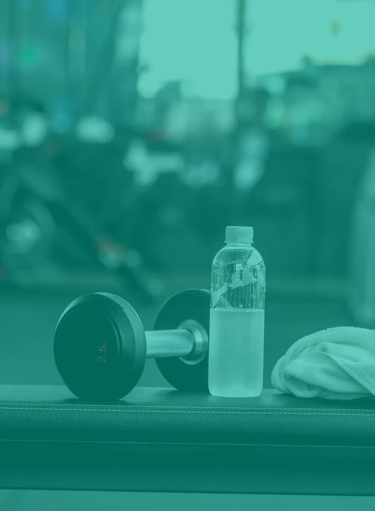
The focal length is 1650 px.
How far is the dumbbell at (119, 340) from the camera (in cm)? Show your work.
Edge pixels: (53, 345), (209, 345)
True size ≈ 17.0 cm
Size in the image = 209 - 53 = 156 px
Depth = focal length × true size / size in the image = 1650 × 17.0 / 156 = 179.8 cm
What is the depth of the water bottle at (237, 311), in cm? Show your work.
Edge pixels: (239, 226), (235, 397)
True size ≈ 19.3 cm
Size in the image = √((239 - 235)² + (397 - 226)²) = 171 px
Depth = focal length × true size / size in the image = 1650 × 19.3 / 171 = 186.2 cm
